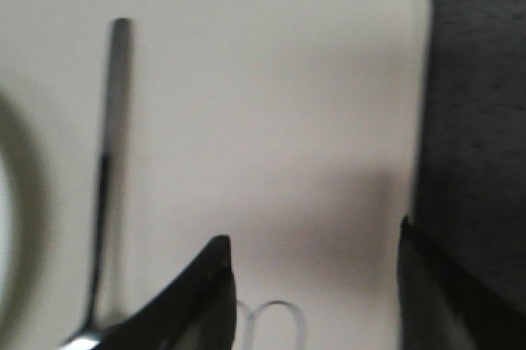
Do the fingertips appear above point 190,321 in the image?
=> Yes.
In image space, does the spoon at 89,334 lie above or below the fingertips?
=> In the photo, the spoon at 89,334 is below the fingertips.
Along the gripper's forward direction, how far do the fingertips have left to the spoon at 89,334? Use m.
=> In the gripper's forward direction, the gap from the tips to the spoon at 89,334 measures 0.062 m.
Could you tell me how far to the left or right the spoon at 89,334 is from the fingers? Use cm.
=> Measured sideways from the fingers, the position of the spoon at 89,334 is 9.5 cm left.
